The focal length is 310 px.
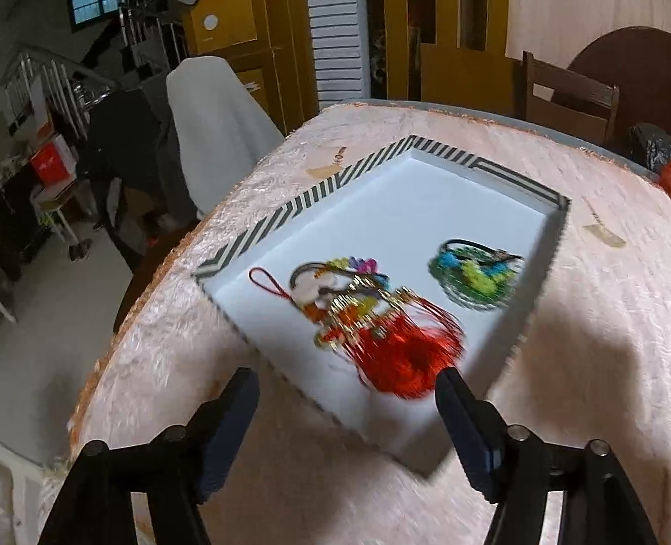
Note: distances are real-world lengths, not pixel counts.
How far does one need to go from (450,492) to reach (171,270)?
0.317 m

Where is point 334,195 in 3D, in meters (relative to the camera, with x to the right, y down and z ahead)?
(-0.001, -0.083, 0.323)

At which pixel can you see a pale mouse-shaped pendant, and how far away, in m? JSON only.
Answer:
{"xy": [315, 291], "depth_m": 0.249}

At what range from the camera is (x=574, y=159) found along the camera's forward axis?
41.7 cm

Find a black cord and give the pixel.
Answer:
(479,250)

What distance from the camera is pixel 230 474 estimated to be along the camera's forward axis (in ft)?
0.516

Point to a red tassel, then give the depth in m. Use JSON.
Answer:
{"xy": [397, 351], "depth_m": 0.200}

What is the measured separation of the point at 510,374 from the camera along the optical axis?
0.608 ft

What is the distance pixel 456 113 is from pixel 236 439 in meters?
0.694

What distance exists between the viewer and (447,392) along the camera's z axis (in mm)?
97

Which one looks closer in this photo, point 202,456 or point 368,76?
point 202,456

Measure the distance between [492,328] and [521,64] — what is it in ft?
3.261

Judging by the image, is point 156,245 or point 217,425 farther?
point 156,245

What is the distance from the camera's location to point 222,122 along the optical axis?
0.738 m

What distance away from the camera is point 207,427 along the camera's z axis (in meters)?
0.073

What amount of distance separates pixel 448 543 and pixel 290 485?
104 mm

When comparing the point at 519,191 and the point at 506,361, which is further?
the point at 519,191

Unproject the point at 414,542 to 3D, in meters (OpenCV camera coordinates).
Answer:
(0.044, 0.153, 0.120)

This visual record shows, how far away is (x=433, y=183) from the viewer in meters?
0.351

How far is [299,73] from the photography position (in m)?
0.993
